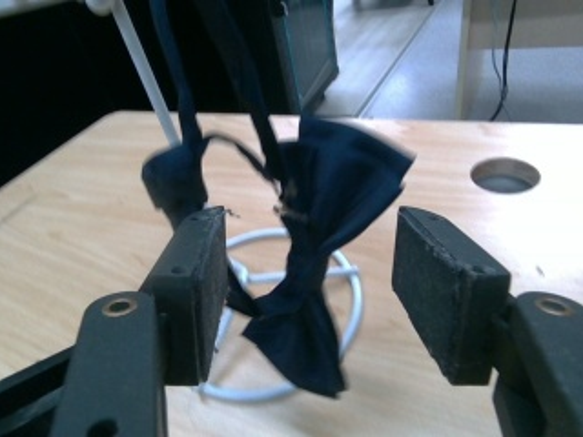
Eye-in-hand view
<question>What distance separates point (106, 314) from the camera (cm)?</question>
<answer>About 6.4 cm.</answer>
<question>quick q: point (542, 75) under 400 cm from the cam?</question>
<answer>Yes.</answer>
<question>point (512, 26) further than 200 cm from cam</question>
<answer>No.</answer>
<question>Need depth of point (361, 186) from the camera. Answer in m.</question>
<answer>About 0.135 m.</answer>
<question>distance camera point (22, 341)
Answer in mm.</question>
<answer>About 285 mm.</answer>
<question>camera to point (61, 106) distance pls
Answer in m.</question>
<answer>About 1.190 m.</answer>
